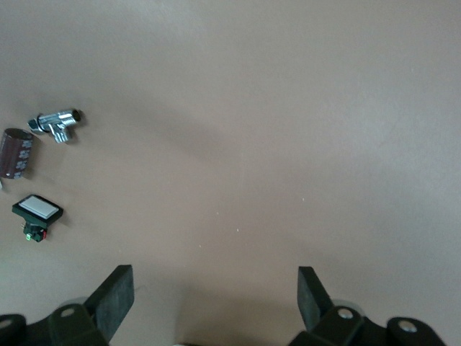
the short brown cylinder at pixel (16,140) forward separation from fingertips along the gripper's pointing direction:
7 inches
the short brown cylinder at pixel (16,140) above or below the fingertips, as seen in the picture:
above
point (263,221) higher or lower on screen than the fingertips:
higher
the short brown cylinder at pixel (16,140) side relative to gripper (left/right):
left
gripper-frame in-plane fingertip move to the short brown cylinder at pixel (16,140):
left: 10 inches and up: 4 inches
